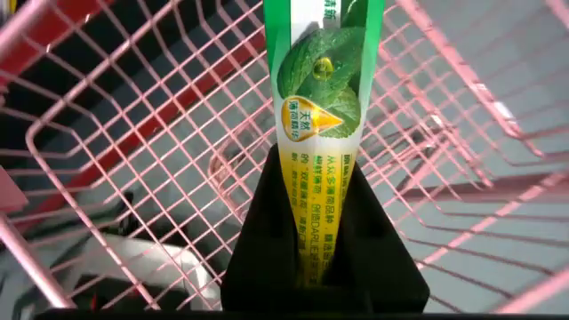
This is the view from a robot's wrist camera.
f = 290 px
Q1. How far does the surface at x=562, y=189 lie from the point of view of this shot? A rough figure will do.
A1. The surface at x=562, y=189 has a depth from the camera of 29 cm.

